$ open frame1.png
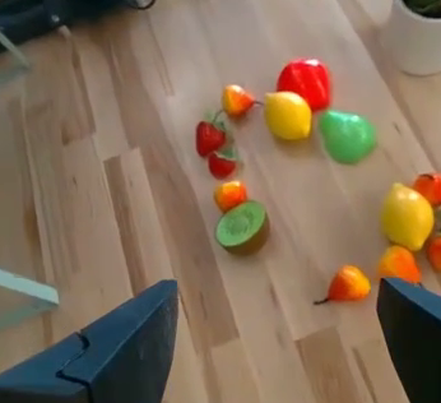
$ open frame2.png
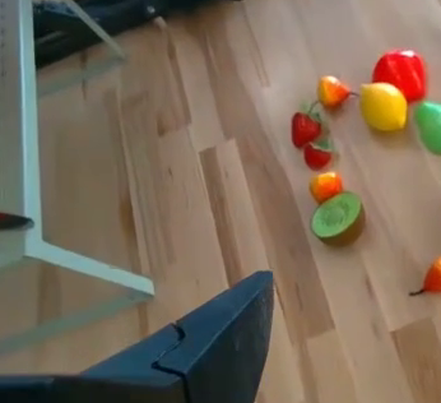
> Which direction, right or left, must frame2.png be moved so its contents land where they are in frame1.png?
Left.
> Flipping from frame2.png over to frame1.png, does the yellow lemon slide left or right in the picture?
Left.
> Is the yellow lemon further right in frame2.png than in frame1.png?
Yes.
